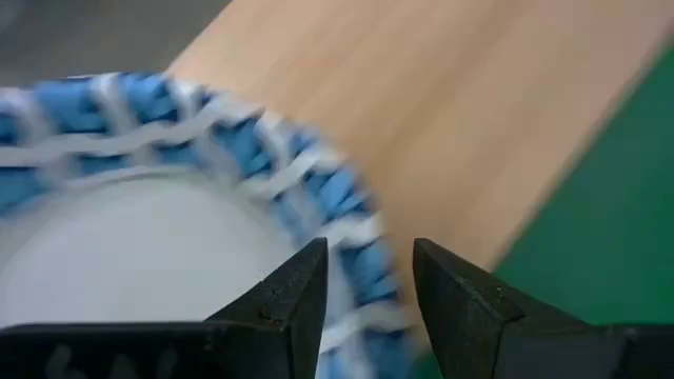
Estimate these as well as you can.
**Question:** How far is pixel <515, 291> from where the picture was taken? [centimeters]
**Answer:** roughly 7.0 cm

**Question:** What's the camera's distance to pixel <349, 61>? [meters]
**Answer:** roughly 0.168 m

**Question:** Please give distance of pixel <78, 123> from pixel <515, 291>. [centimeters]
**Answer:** roughly 15.8 cm

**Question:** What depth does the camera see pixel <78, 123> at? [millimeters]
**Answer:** roughly 131 mm

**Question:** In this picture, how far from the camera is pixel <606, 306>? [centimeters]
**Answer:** roughly 14.9 cm

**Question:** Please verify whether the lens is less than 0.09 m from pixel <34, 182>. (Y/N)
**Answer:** N

